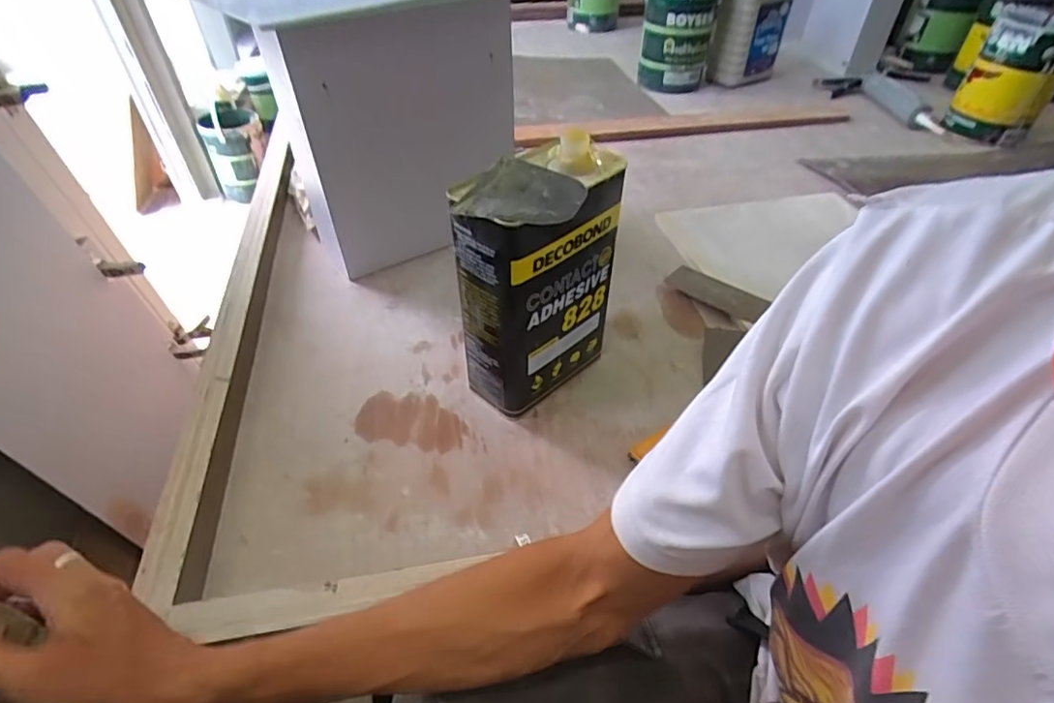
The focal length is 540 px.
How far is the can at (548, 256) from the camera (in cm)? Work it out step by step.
Endpoints: (533, 148), (559, 387)
Real span ≈ 25.4 cm
Span in pixels = sqrt((559 - 533)^2 + (387 - 148)^2) = 240 px
Depth = focal length * real span / span in pixels = 540 * 25.4 / 240 = 57.1 cm
